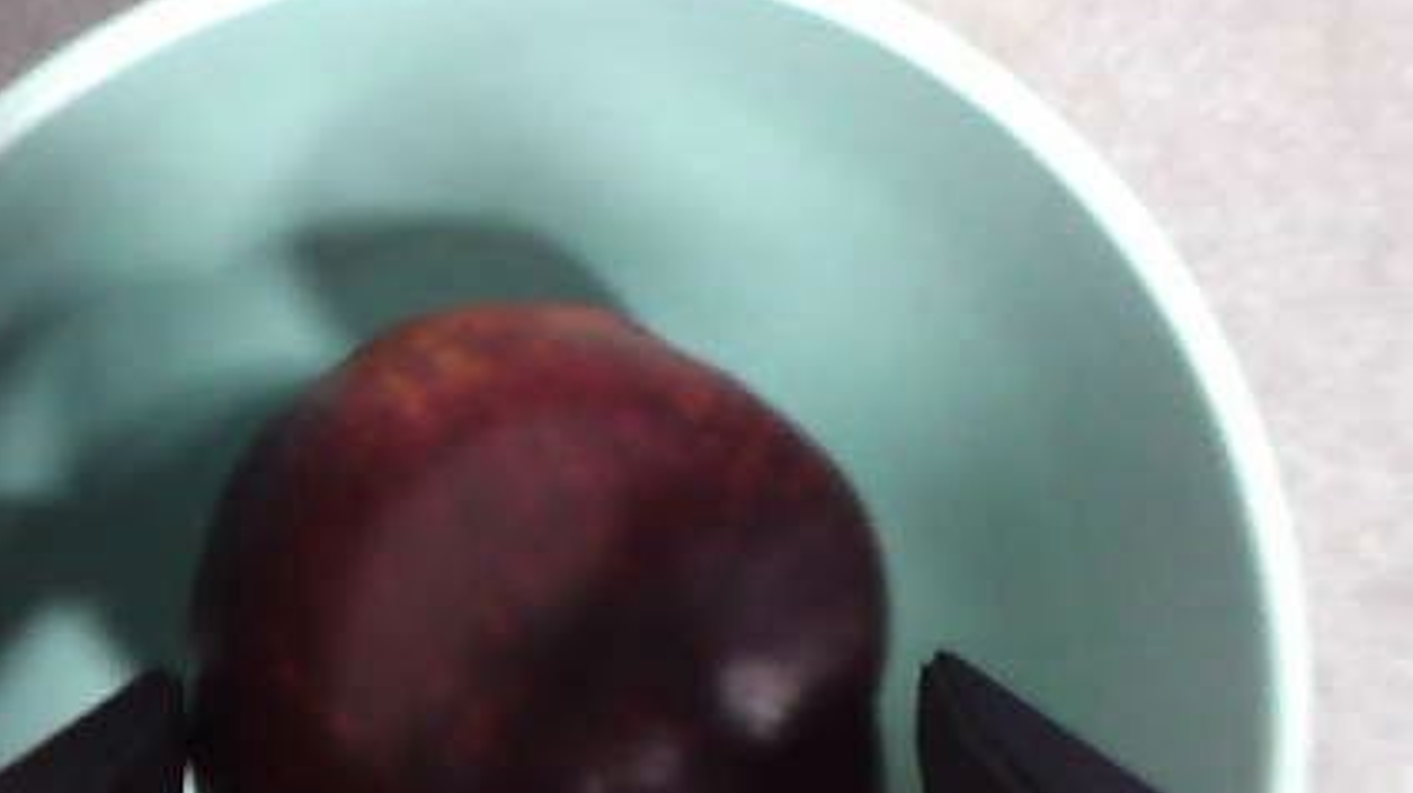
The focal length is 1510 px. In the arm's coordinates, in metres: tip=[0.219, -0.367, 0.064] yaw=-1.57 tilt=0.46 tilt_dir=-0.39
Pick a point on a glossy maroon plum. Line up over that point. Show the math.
Glossy maroon plum: pixel (541, 674)
Where the gripper would land: (570, 705)
Error right in the picture ≈ -0.007 m
Error up in the picture ≈ 0.006 m
Picture right, in the arm's axes = (cos(yaw), sin(yaw)) = (cos(-1.57), sin(-1.57)) = (0.001, -1.000)
Picture up, in the arm's axes = (-sin(yaw), cos(yaw)) = (1.000, 0.001)
Move = error right * picture right + error up * picture up = -0.007 * (0.001, -1.000) + 0.006 * (1.000, 0.001) = (0.006, 0.007) m
Goal = tip + move = (0.219, -0.367) + (0.006, 0.007) = (0.225, -0.360) m
Length of the move = sqrt(0.006^2 + 0.007^2) = 0.009 m
Already lined up (within 0.02 m)? 0.009 < 0.02, so yes
